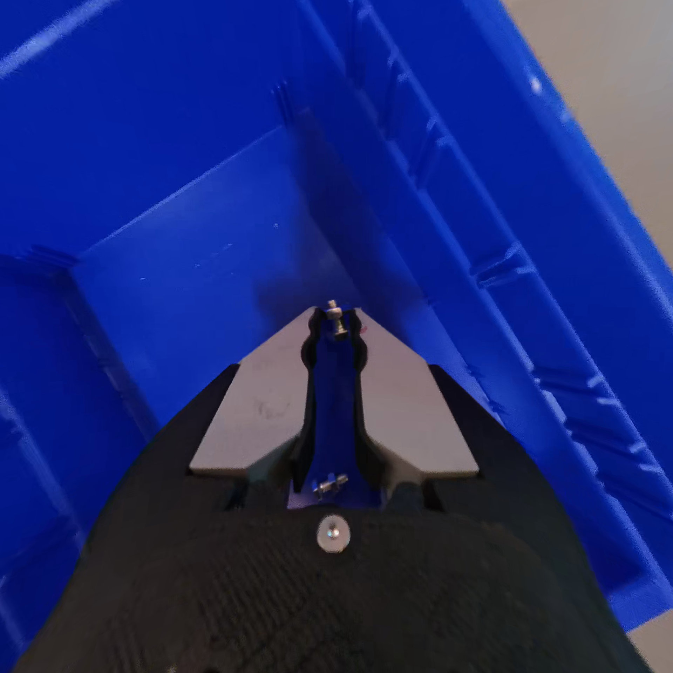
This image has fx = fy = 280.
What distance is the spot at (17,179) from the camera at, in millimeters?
119 millimeters, roughly.
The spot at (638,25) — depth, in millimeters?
Looks like 157 millimeters.
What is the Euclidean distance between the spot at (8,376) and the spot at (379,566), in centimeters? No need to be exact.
~17 centimeters
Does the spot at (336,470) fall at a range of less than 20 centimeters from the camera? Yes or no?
Yes
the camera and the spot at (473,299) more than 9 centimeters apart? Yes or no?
Yes
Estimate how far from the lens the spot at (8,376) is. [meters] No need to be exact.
Estimated at 0.13 meters.
